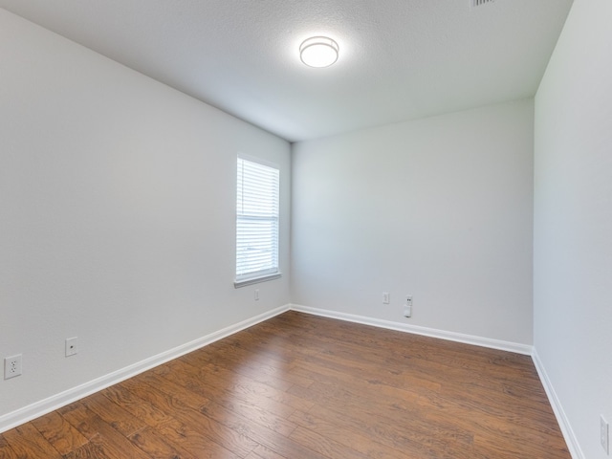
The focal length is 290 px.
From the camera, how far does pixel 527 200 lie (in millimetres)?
2803

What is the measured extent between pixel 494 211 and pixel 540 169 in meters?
0.58

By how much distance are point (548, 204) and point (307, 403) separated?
2.31m

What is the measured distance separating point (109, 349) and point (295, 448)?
160 cm

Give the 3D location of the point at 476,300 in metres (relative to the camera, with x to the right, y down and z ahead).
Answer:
(1.78, 0.74, 3.03)

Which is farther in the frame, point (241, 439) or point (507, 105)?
point (507, 105)

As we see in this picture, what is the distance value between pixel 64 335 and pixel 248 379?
4.34ft

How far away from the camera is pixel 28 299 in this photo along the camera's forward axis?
1828 millimetres

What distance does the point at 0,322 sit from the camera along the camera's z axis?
1721mm

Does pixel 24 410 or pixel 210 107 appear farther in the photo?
pixel 210 107

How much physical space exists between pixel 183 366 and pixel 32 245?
1.45 meters

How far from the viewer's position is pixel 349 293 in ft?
12.5

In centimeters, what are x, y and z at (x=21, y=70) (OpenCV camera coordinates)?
(-176, -99, 180)

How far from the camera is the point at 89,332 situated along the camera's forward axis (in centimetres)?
211

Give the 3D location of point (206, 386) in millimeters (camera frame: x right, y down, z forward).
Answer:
(-758, 1194, 2207)

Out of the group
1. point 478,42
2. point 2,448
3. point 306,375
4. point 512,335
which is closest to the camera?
point 2,448

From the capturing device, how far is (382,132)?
11.8 feet

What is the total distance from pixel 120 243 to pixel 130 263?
0.61 feet

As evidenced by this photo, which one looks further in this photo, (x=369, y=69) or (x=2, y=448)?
(x=369, y=69)

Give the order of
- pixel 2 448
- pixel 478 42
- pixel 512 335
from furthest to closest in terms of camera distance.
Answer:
1. pixel 512 335
2. pixel 478 42
3. pixel 2 448

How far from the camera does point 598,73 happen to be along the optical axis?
1.33 meters

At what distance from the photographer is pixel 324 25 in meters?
1.82

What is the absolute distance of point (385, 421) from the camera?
183cm
